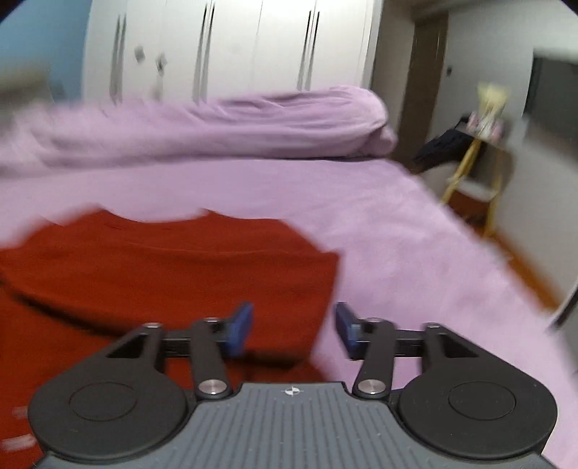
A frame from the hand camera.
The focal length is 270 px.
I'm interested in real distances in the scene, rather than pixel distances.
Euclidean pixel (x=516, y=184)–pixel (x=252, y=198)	1.92 m.
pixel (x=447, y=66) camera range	1.98 m.
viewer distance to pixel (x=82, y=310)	0.18 m.
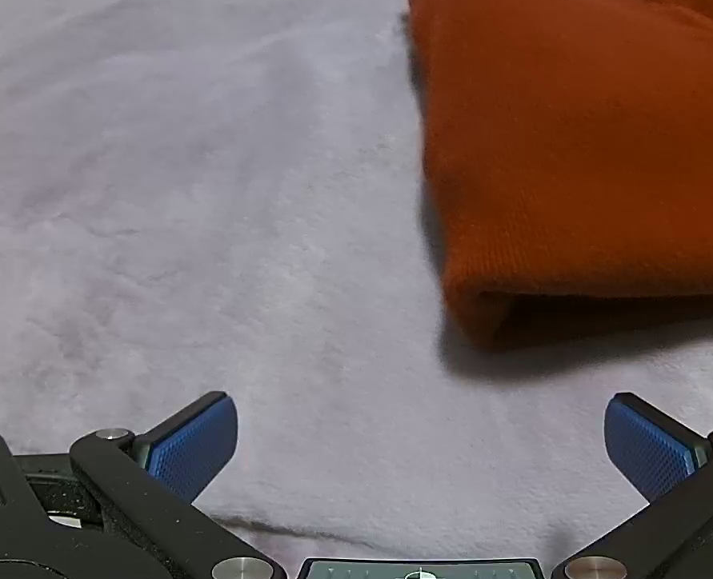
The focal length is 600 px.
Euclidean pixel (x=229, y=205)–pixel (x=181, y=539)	0.23 m.
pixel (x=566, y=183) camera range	0.20 m.
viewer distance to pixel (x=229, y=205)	0.28 m.
